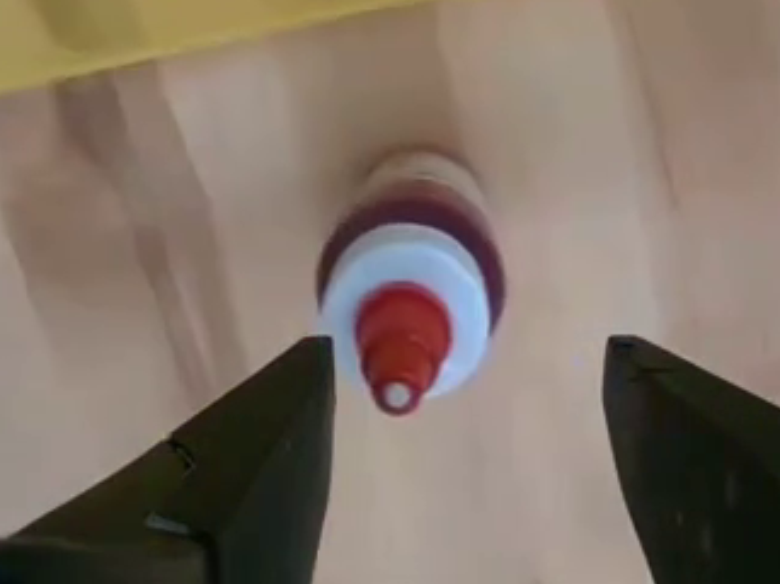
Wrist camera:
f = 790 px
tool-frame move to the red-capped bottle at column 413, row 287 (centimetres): 1.0 to the left, 0.7 up, 1.6 forward
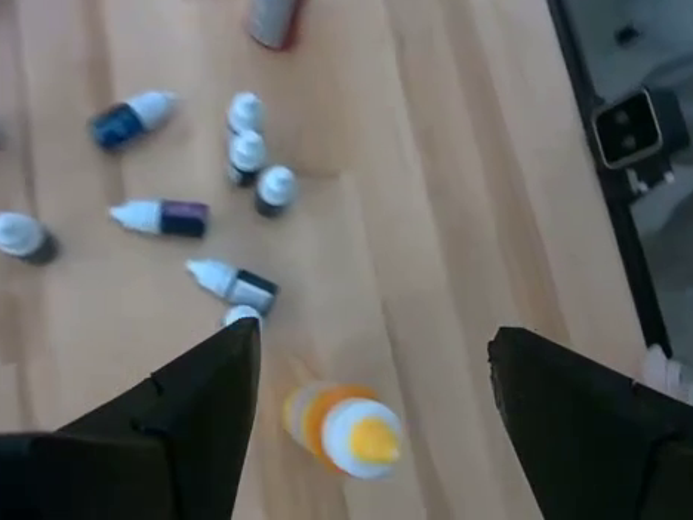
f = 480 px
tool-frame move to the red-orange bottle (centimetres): 4.4 to the left, 9.3 up, 20.1 forward
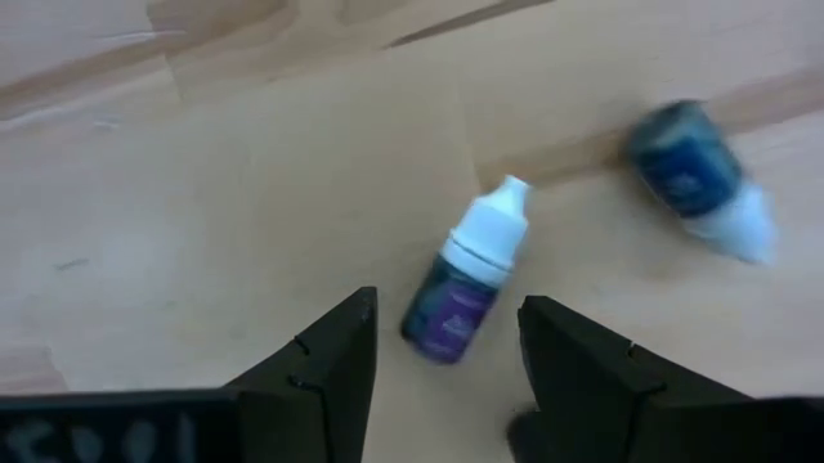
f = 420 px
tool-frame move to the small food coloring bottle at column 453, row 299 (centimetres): 0.1 to the left, 0.6 up, 0.7 back
